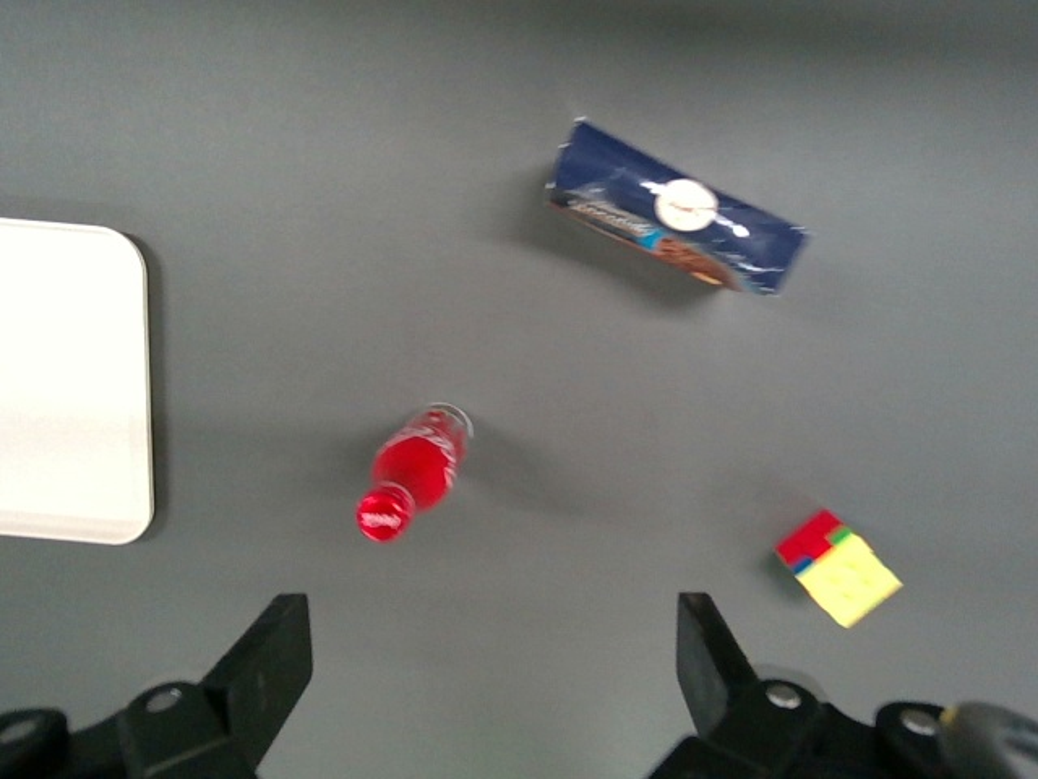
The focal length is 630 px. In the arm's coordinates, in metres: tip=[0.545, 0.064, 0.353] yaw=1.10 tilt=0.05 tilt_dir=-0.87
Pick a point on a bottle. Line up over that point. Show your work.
Bottle: at (416, 463)
Where the gripper would land: (524, 380)
Gap right in the picture ≈ -0.066 m
Gap up in the picture ≈ -0.033 m
Picture right, in the arm's axes = (cos(yaw), sin(yaw)) = (cos(1.10), sin(1.10)) = (0.454, 0.891)
Picture up, in the arm's axes = (-sin(yaw), cos(yaw)) = (-0.891, 0.454)
Move = gap right × picture right + gap up × picture up = -0.066 × (0.454, 0.891) + (-0.033) × (-0.891, 0.454) = (-0.001, -0.074) m
Goal = tip + move = (0.545, 0.064) + (-0.001, -0.074) = (0.544, -0.010) m
Length of the move = √((-0.001)² + (-0.074)²) = 0.074 m
Lined up before the move (within 0.02 m)? 0.074 ≥ 0.02, so no
